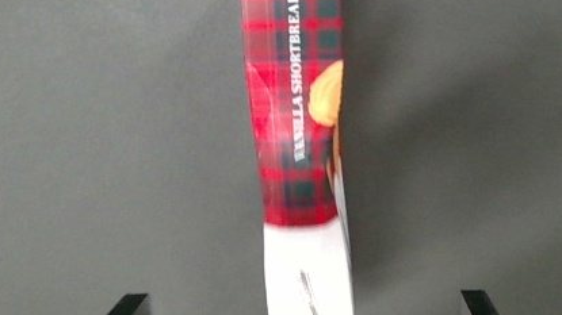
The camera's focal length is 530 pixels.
- How long is a straight line from the fingertips to the box near x=297, y=162 in cm?
- 6.6 cm.
